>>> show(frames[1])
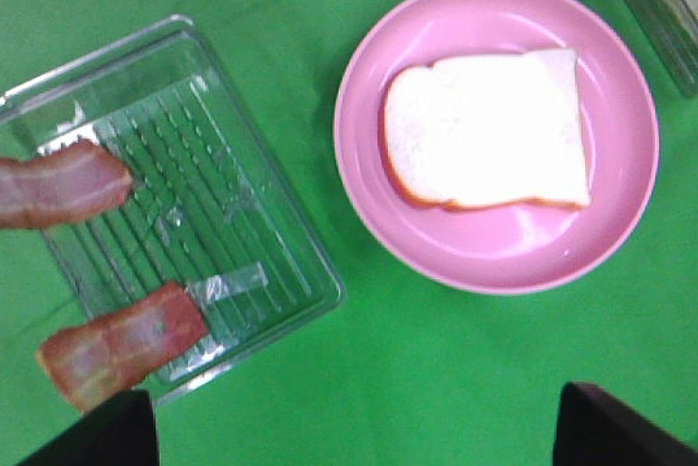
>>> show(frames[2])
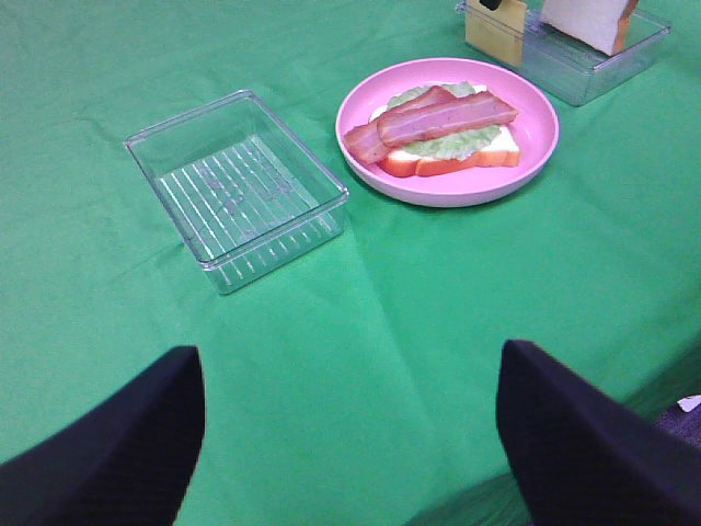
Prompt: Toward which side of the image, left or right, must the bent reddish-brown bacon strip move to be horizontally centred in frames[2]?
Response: left

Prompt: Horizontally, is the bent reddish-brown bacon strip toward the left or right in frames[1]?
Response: left

